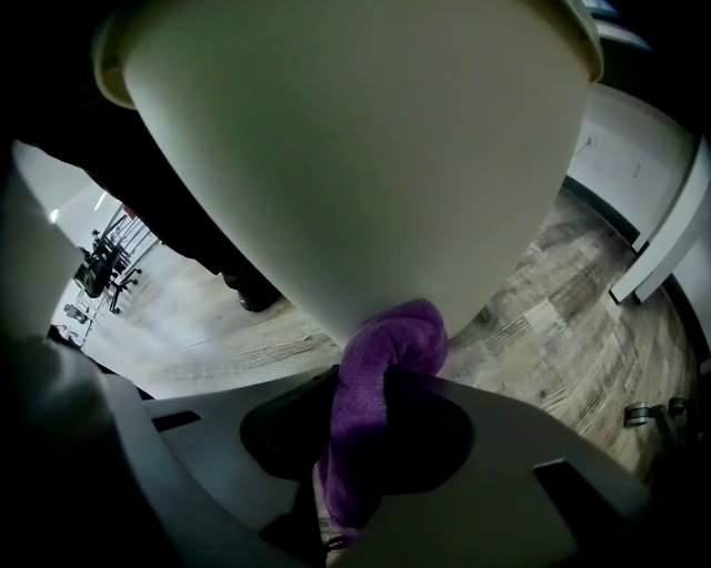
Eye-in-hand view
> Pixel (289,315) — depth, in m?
I'd estimate 0.390 m.
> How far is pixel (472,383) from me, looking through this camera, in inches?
Pixel (472,383) sits about 8.9 in away.
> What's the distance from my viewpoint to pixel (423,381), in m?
Maybe 0.074 m.
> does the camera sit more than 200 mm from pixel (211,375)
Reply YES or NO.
YES
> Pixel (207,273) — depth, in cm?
I'd estimate 62.2 cm.
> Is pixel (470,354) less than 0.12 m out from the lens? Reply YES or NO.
NO
